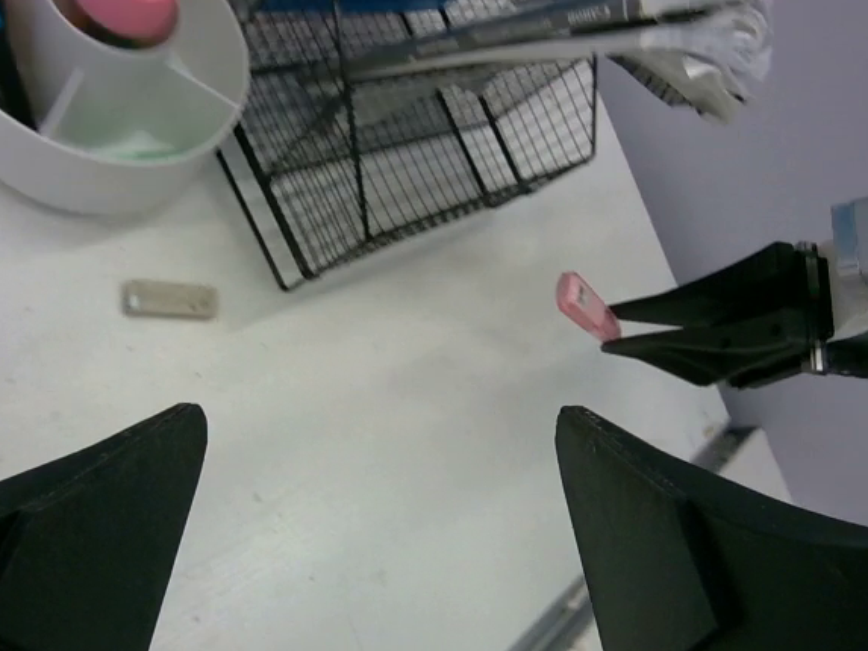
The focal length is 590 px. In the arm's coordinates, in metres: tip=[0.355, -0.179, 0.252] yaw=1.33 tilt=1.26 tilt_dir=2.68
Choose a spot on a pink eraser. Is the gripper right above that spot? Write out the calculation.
Pink eraser: pixel (134, 8)
Where the gripper would land: (161, 484)
Gap right in the picture ≈ -0.065 m
Gap up in the picture ≈ 0.190 m
Picture right, in the arm's axes = (cos(yaw), sin(yaw)) = (cos(1.33), sin(1.33)) = (0.238, 0.971)
Picture up, in the arm's axes = (-sin(yaw), cos(yaw)) = (-0.971, 0.238)
Move = gap right × picture right + gap up × picture up = -0.065 × (0.238, 0.971) + 0.190 × (-0.971, 0.238) = (-0.200, -0.018) m
Goal = tip + move = (0.355, -0.179) + (-0.200, -0.018) = (0.155, -0.197) m
Length of the move = √((-0.200)² + (-0.018)²) = 0.201 m
Lined up (within 0.02 m)? 0.201 ≥ 0.02, so no
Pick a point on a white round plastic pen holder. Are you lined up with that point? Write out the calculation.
White round plastic pen holder: pixel (134, 118)
Where the gripper would land: (161, 484)
Gap right in the picture ≈ -0.052 m
Gap up in the picture ≈ 0.194 m
Picture right, in the arm's axes = (cos(yaw), sin(yaw)) = (cos(1.33), sin(1.33)) = (0.238, 0.971)
Picture up, in the arm's axes = (-sin(yaw), cos(yaw)) = (-0.971, 0.238)
Move = gap right × picture right + gap up × picture up = -0.052 × (0.238, 0.971) + 0.194 × (-0.971, 0.238) = (-0.201, -0.004) m
Goal = tip + move = (0.355, -0.179) + (-0.201, -0.004) = (0.154, -0.183) m
Length of the move = √((-0.201)² + (-0.004)²) = 0.201 m
Lined up (within 0.02 m)? 0.201 ≥ 0.02, so no
